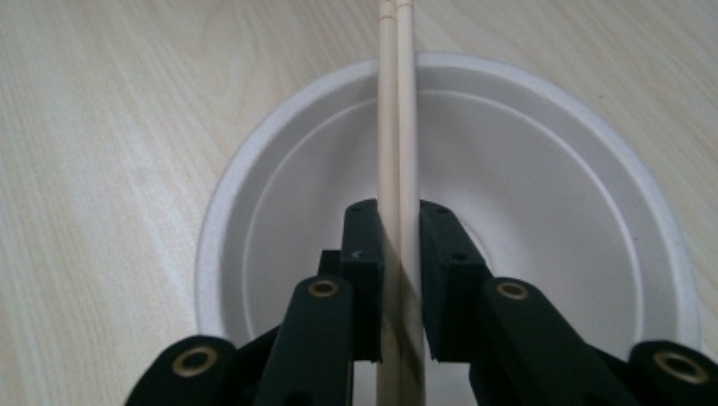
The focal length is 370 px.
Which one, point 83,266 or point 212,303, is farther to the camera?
point 83,266

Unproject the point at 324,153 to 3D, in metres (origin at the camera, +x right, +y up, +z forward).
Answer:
(-0.011, 0.017, 0.122)

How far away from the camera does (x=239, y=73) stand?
0.537ft

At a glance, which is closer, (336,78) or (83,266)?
(336,78)

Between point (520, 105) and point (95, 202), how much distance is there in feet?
0.524

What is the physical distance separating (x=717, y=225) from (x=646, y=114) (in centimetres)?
5.6

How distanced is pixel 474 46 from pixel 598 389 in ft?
0.538

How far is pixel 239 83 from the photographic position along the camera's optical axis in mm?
162

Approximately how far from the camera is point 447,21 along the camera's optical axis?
0.587ft

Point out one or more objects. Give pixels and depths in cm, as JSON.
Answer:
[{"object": "white paper bowl", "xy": [542, 170], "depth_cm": 12.5}]

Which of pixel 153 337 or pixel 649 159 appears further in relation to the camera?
pixel 649 159

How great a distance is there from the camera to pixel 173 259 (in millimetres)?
137

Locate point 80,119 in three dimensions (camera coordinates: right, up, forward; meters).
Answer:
(-0.117, 0.035, 0.153)

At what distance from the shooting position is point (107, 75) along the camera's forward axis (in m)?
0.160

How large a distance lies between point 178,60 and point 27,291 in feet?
0.356

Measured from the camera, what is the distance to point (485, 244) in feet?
0.471

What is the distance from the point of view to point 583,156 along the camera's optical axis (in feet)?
0.380

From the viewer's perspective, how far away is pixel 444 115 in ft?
0.421
